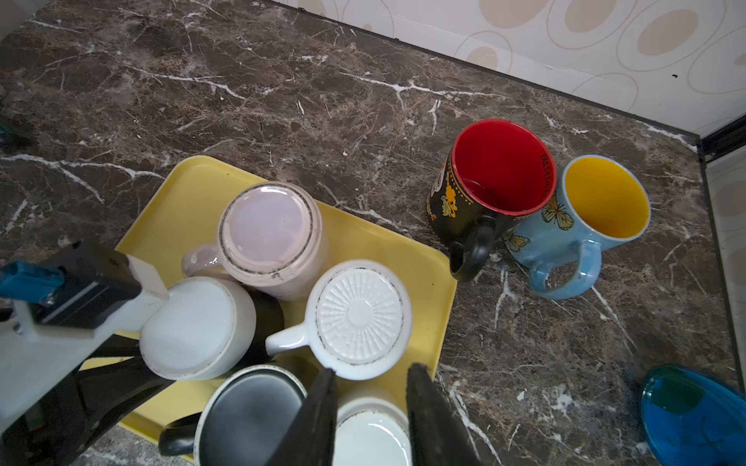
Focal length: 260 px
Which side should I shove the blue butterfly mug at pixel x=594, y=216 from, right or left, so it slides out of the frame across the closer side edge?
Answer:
left
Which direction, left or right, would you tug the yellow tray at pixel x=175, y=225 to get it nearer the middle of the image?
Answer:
right
